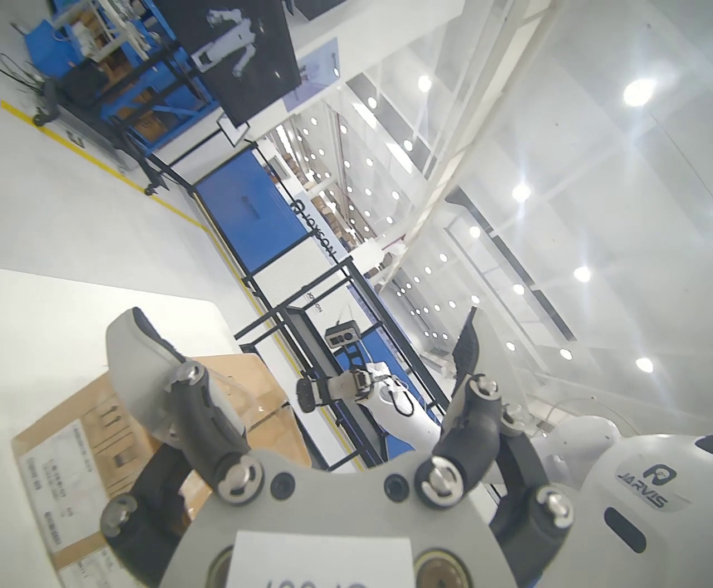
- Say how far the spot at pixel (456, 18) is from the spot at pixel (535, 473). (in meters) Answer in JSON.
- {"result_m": 5.48}
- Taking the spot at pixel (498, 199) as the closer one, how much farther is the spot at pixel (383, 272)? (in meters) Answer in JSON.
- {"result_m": 1.66}
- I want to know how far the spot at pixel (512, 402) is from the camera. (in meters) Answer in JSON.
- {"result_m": 0.08}
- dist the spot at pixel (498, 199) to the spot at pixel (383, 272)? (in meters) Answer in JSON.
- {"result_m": 2.78}
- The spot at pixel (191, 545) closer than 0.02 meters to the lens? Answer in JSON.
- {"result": false}
